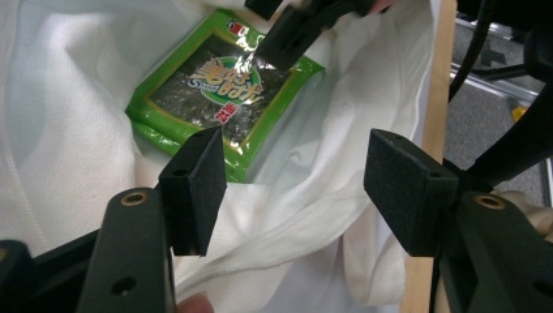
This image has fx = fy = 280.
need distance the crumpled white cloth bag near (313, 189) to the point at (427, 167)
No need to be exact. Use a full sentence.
As the crow flies, the crumpled white cloth bag near (313, 189) to the point at (427, 167) is 4 inches.
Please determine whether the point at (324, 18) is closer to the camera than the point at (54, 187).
No
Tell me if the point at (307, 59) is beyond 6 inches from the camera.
Yes
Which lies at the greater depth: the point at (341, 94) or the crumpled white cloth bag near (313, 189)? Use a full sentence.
Measured from the camera, the farther of the point at (341, 94) and the crumpled white cloth bag near (313, 189) is the point at (341, 94).
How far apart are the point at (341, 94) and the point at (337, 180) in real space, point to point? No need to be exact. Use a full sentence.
The straight-line distance between the point at (341, 94) and the point at (337, 180) is 3 inches.
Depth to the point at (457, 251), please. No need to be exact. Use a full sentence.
The photo places the point at (457, 251) at a depth of 3 inches.
